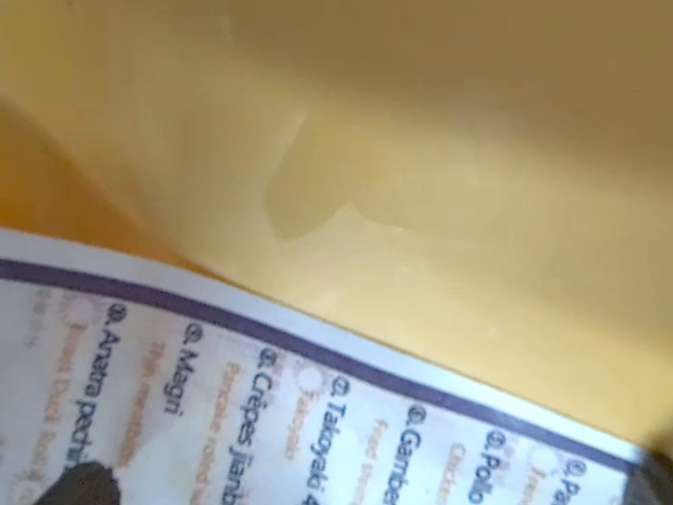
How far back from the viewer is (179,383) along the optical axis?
101 mm

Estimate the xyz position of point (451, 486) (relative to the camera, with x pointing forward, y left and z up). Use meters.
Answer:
(0.103, -0.018, -0.032)

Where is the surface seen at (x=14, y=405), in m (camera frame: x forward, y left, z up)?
(0.100, 0.046, -0.019)

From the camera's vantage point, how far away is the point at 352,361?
9.9cm

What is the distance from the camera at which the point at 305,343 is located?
0.099m

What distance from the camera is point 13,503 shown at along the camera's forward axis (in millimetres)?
103

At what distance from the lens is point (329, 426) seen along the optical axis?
0.333 feet

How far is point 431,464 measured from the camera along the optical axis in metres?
0.103

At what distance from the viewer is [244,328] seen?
0.099 meters

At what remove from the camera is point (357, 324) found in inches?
3.96

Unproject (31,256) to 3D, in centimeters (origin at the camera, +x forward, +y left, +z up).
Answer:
(9.5, 4.3, 0.0)

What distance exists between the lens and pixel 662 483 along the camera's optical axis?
0.280ft
